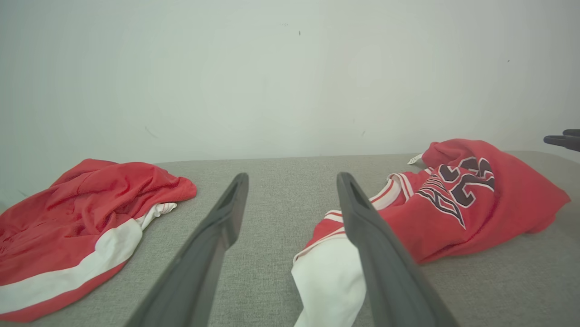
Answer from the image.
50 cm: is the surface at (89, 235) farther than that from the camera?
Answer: No.
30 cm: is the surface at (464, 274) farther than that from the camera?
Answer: No.
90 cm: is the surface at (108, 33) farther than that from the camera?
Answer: No.
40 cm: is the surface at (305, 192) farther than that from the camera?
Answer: No.
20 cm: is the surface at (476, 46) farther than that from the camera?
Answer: Yes.
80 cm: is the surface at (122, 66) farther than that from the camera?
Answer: No.
